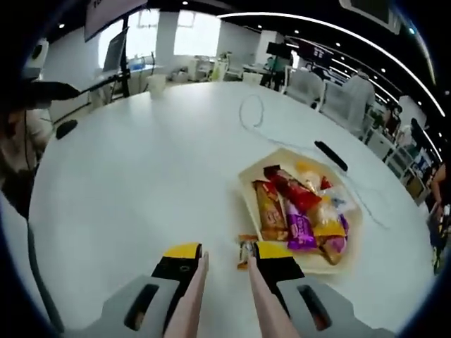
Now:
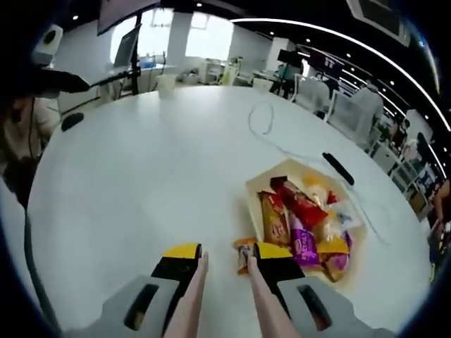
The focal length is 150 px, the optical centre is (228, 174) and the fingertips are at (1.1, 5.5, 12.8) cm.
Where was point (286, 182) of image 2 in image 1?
[279, 171]
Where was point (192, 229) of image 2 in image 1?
[190, 225]
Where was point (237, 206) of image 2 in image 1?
[232, 199]
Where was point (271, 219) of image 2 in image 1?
[266, 206]
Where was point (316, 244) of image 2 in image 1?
[312, 228]
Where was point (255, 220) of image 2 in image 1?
[251, 210]
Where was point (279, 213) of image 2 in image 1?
[274, 199]
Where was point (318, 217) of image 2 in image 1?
[313, 202]
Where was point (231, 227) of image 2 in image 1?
[228, 218]
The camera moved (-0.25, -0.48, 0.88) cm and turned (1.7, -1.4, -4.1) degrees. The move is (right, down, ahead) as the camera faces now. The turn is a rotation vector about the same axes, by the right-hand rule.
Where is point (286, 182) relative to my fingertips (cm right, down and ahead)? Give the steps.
Same point in image 1: (279, 171)
Lens distortion: small
Corrected for the turn = (279, 171) rotated by (-1.7, 1.4, 4.1) degrees = (283, 179)
Parallax in x = 283 − 286 = -3 px, too small to triangulate
Depth by eye ≈ 20.8 cm
Right of the camera ≈ 8.6 cm
Down from the camera ≈ 1.2 cm
From the fingertips = (right, down, depth) − fingertips = (8.6, 1.2, 20.8) − (1.1, 5.5, 12.8) = (7.5, -4.3, 8.0) cm
Between the fingers? no
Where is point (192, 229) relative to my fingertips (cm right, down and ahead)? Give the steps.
Same point in image 1: (190, 225)
Lens distortion: small
Corrected for the turn = (190, 225) rotated by (-1.7, 1.4, 4.1) degrees = (190, 227)
Parallax in x = 190 − 192 = -2 px, too small to triangulate
Depth by eye ≈ 15.3 cm
Right of the camera ≈ -4.0 cm
Down from the camera ≈ 6.0 cm
From the fingertips = (right, down, depth) − fingertips = (-4.0, 6.0, 15.3) − (1.1, 5.5, 12.8) = (-5.1, 0.5, 2.5) cm
Between the fingers? no
